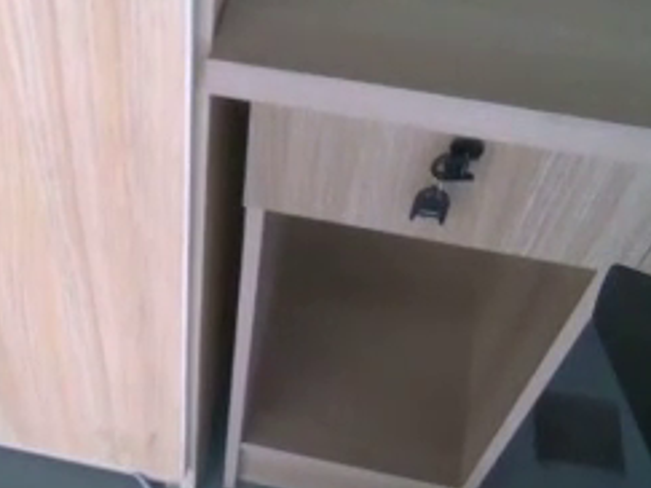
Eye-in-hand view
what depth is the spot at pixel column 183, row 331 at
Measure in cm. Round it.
72
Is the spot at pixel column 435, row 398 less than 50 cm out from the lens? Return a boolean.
False
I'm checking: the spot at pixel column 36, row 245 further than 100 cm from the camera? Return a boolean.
False
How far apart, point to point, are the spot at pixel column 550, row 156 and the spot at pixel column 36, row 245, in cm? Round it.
37
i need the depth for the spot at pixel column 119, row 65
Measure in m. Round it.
0.52
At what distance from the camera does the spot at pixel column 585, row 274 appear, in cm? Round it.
69
